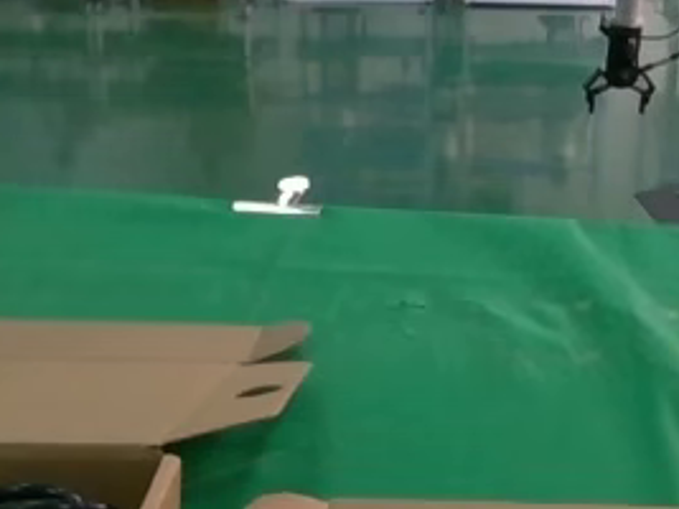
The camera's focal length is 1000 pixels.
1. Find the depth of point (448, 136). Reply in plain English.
3.48 m from the camera.
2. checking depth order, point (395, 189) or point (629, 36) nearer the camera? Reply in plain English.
Point (629, 36), by the look of it.
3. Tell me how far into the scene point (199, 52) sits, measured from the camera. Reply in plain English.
Approximately 4.74 m.
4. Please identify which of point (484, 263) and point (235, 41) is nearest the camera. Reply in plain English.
Point (484, 263) is the nearer one.
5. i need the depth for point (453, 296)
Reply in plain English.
0.70 m from the camera.
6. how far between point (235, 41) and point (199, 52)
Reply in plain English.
~0.23 m
